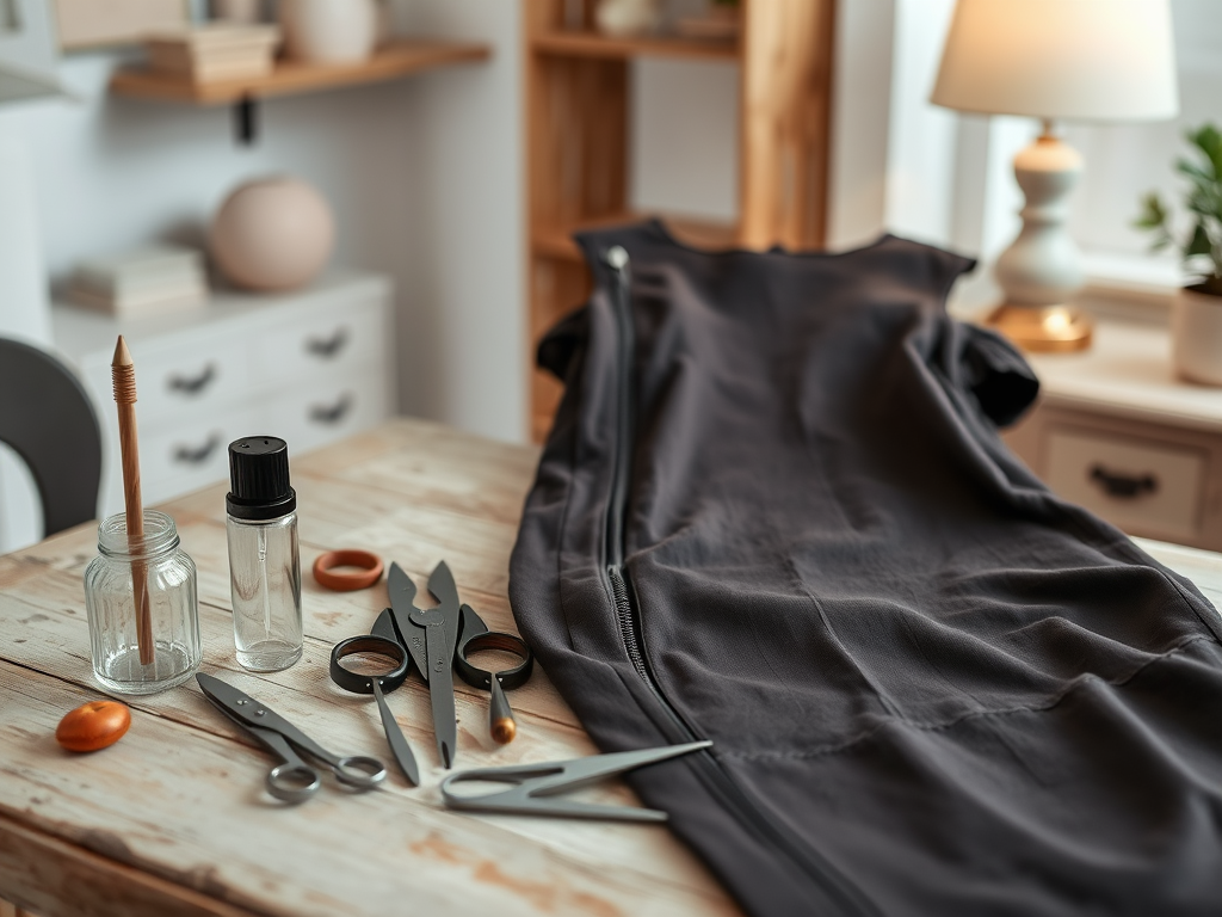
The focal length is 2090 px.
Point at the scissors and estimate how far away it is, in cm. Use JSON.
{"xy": [559, 781], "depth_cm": 96.6}
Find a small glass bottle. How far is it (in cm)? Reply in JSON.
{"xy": [264, 554], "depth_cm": 107.6}
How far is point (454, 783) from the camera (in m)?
0.976
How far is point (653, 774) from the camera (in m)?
0.972
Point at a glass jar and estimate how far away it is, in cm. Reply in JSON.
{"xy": [121, 608], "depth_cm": 106.3}
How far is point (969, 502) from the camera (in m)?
1.243
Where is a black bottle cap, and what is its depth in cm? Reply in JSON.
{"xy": [259, 479], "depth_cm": 103.9}
